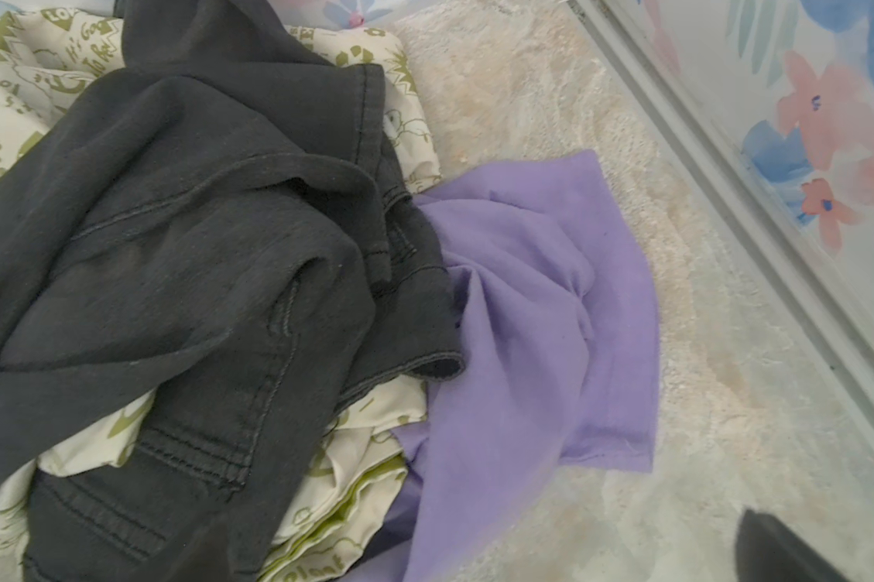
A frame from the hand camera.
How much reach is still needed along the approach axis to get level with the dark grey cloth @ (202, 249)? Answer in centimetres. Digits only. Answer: 13.6
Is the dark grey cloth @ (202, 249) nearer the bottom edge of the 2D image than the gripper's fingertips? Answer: no
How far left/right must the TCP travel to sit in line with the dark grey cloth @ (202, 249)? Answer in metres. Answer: left by 0.118
